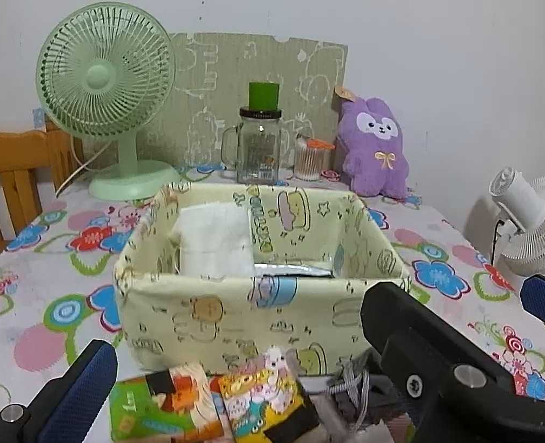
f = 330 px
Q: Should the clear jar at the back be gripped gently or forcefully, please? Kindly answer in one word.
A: Gently
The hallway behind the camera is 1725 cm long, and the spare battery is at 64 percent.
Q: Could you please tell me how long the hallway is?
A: The hallway is 1725 cm long.
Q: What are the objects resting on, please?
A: A table with a floral tablecloth.
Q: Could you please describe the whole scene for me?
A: A cream-coloured open box with a small printed pattern stands in the middle, holding a white item. Behind it are a pale green fan, a clear jar, a small pot of thin sticks and a purple plush toy, and a few colourful packages lie in front. Black gripper parts show at the lower edges, and part of a white fan is visible on the right.
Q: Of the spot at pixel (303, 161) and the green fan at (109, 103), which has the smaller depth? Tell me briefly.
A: The green fan at (109, 103), it seems.
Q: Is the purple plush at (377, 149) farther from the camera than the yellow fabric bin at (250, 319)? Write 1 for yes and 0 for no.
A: 1
